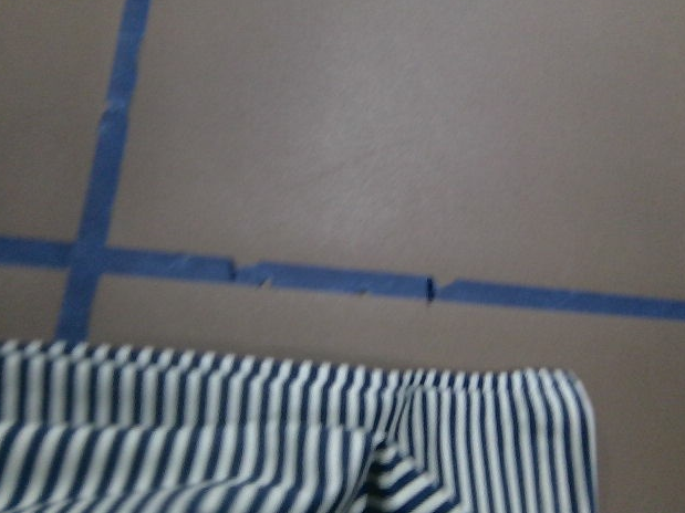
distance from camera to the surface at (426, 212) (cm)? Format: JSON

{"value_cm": 21.6}

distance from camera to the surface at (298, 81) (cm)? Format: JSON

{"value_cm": 22.3}

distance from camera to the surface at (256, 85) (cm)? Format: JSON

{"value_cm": 21.6}

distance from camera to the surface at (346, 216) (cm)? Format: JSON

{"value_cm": 20.6}

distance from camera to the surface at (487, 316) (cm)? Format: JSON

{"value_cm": 20.7}

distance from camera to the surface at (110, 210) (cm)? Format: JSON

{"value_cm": 18.2}

